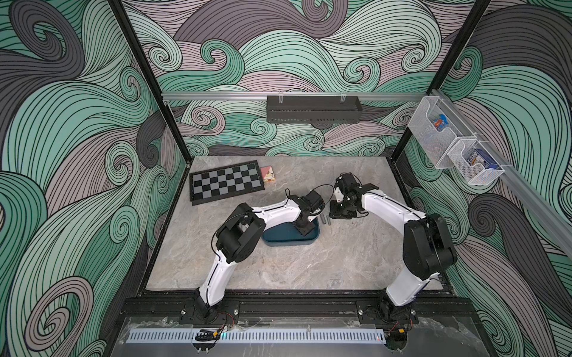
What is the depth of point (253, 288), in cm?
80.6
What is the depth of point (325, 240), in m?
0.922
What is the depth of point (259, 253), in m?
0.888
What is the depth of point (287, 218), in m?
0.657
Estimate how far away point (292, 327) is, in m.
0.723
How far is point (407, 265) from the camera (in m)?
0.512
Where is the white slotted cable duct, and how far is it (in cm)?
(348, 335), 70.9 cm
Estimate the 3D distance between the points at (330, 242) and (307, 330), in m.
0.331
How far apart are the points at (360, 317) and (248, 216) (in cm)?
54.5
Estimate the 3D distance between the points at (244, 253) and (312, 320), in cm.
40.3
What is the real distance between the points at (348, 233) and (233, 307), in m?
0.538
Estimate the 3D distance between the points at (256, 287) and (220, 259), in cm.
31.5
